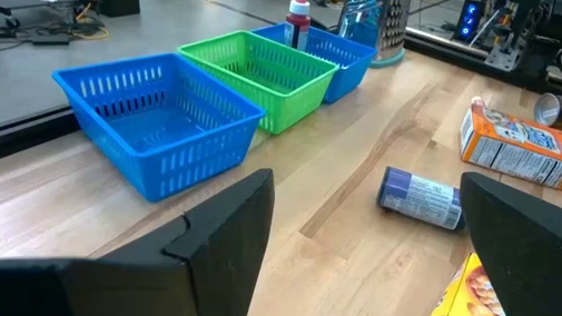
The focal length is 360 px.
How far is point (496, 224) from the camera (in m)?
0.087
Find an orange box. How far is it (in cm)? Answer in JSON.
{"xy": [512, 146], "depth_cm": 43.5}
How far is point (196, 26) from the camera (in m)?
2.577
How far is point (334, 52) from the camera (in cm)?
58.9
